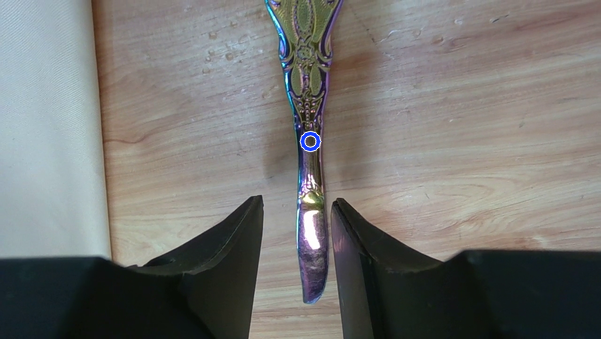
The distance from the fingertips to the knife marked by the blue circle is 3.4cm.
